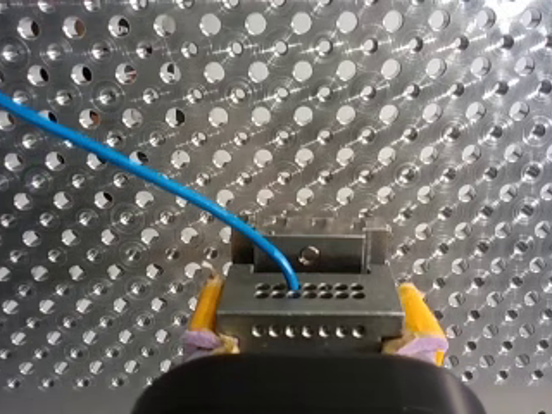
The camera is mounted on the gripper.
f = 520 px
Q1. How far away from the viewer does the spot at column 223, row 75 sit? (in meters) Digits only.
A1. 0.240

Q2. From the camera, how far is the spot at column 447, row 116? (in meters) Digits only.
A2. 0.241

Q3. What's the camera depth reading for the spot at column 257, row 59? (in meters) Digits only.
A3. 0.237

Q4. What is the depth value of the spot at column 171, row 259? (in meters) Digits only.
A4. 0.273

